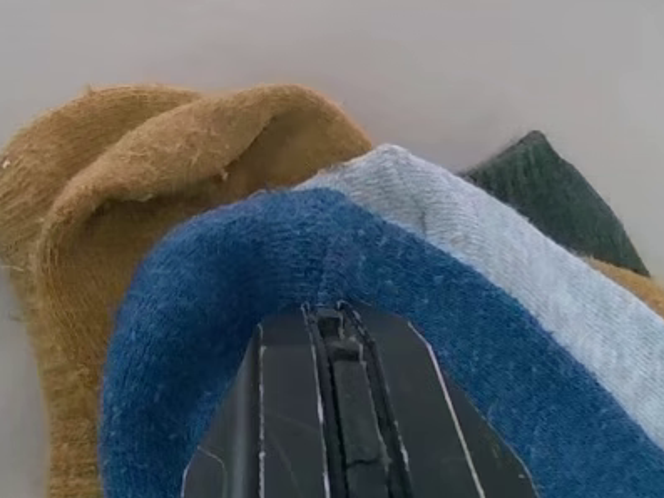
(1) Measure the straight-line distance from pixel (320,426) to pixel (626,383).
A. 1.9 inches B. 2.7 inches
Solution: B.
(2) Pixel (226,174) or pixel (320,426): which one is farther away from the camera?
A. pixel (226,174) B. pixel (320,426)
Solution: A.
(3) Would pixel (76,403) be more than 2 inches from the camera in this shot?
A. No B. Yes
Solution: B.
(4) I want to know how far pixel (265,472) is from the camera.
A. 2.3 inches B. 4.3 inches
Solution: A.
